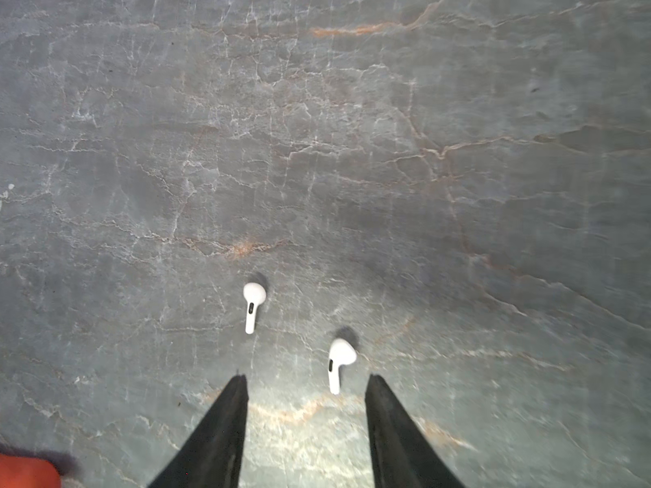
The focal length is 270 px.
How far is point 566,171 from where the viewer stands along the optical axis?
0.576ft

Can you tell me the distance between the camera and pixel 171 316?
0.21 metres

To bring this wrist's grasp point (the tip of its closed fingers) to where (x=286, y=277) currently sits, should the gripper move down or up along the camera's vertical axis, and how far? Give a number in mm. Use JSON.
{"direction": "up", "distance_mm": 25}

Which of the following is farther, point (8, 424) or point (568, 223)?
point (8, 424)

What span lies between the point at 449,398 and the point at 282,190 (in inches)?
6.53

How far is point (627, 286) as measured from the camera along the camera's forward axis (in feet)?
0.54

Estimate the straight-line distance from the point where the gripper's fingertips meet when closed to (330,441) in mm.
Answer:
112

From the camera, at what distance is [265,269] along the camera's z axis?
19.8 cm

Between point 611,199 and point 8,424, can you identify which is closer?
point 611,199

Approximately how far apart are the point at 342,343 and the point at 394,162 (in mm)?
118

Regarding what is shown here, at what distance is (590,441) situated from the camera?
16.2cm

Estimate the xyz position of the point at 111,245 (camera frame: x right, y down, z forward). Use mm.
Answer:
(-183, 1, 220)

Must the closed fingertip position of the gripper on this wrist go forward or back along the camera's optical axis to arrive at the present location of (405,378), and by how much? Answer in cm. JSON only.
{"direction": "forward", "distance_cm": 8.2}

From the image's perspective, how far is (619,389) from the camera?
162 millimetres

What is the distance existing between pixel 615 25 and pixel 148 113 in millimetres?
341

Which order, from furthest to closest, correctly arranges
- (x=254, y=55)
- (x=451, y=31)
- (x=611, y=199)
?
1. (x=254, y=55)
2. (x=451, y=31)
3. (x=611, y=199)

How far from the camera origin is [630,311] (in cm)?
16.5

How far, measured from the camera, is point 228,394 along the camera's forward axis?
0.08m

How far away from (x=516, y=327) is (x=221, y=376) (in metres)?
0.19

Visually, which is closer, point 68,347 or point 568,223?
point 568,223

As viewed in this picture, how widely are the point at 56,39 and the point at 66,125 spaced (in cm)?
9.6

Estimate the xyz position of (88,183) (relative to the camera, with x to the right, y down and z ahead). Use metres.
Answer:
(-0.215, -0.051, 0.231)

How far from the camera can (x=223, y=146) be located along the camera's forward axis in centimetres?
21.3

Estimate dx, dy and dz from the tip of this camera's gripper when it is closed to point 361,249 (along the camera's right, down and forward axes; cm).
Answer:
(3.2, -4.4, 9.3)

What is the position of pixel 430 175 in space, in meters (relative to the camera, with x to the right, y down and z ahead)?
(0.069, -0.043, 0.187)

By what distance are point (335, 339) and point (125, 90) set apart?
0.28 m

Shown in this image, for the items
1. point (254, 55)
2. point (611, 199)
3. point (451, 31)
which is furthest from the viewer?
point (254, 55)
